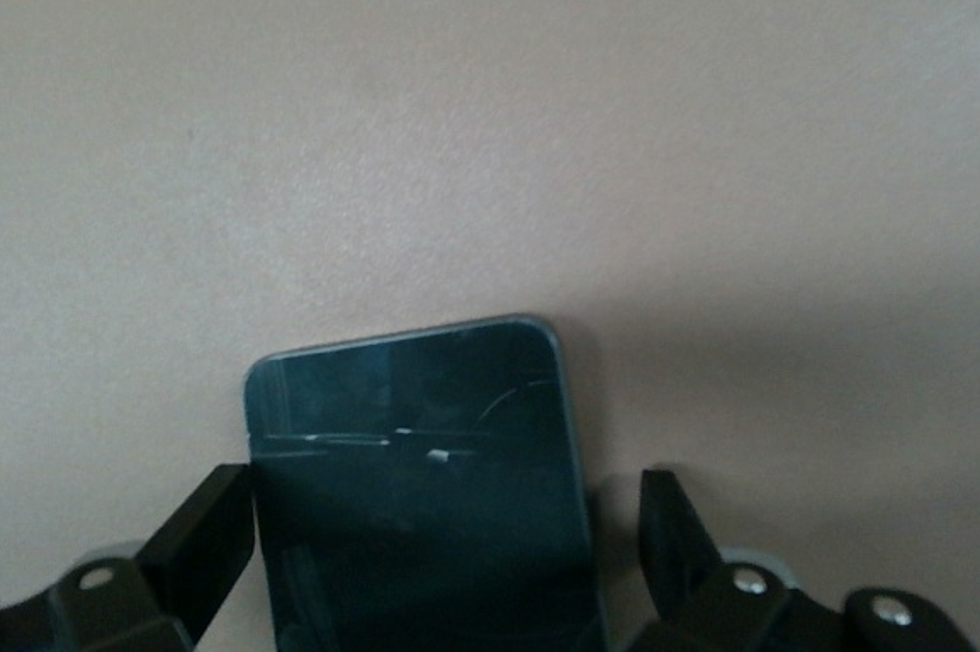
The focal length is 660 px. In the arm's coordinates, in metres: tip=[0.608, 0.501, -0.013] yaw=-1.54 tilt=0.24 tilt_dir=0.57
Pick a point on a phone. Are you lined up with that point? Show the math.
Phone: pixel (415, 464)
Going straight down, the gripper lands at: (453, 486)
Gap right in the image ~ -0.004 m
Gap up in the image ~ 0.011 m
Image right, in the arm's axes = (cos(yaw), sin(yaw)) = (cos(-1.54), sin(-1.54)) = (0.031, -1.000)
Image up, in the arm's axes = (-sin(yaw), cos(yaw)) = (1.000, 0.031)
Move = gap right * image right + gap up * image up = -0.004 * (0.031, -1.000) + 0.011 * (1.000, 0.031) = (0.011, 0.004) m
Target = tip + move = (0.608, 0.501) + (0.011, 0.004) = (0.619, 0.505) m
Length of the move = sqrt(0.011**2 + 0.004**2) = 0.012 m
Lined up (within 0.02 m)? 0.012 < 0.02, so yes
